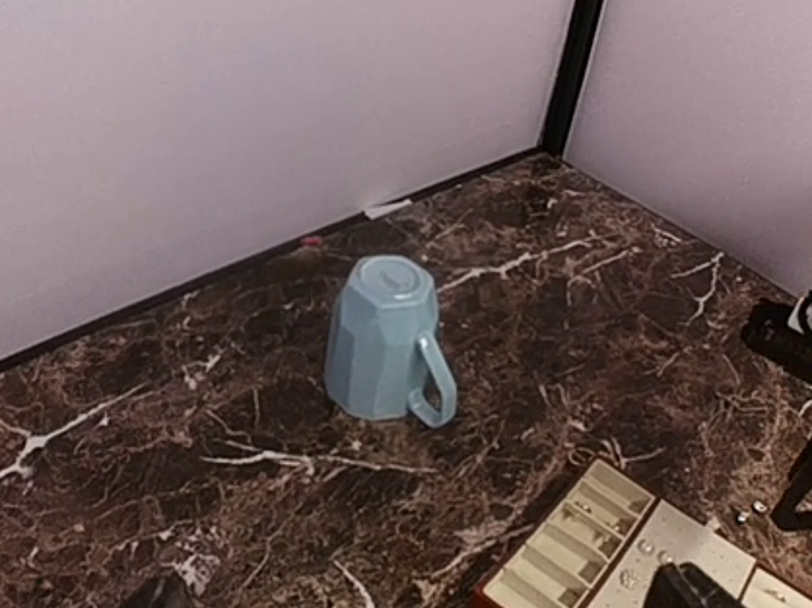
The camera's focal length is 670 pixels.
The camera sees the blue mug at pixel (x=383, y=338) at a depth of 459mm.
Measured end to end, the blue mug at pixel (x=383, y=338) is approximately 126mm.
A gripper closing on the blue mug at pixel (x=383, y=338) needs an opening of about 81mm.
